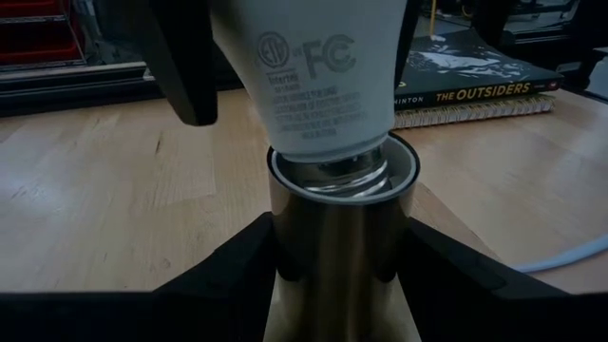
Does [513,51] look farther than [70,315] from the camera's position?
Yes

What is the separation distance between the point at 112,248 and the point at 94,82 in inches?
11.47

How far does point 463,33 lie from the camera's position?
1.326 ft

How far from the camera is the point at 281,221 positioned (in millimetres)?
81

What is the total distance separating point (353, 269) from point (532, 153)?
0.727ft

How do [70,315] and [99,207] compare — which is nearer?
[70,315]

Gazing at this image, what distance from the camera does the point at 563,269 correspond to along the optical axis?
143mm

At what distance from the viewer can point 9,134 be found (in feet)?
0.939

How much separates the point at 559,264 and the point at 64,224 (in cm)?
26.4

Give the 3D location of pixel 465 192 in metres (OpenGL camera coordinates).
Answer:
(0.100, -0.012, -0.191)

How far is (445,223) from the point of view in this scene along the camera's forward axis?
0.169m

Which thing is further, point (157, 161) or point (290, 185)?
point (157, 161)

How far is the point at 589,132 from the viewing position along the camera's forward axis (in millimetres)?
254

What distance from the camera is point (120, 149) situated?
253mm

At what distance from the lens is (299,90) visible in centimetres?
6.0

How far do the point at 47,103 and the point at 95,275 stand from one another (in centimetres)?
28.2

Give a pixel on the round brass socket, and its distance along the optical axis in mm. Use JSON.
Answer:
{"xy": [338, 241], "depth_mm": 74}

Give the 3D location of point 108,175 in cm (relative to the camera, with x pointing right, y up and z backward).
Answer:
(-14.3, -0.1, -22.1)
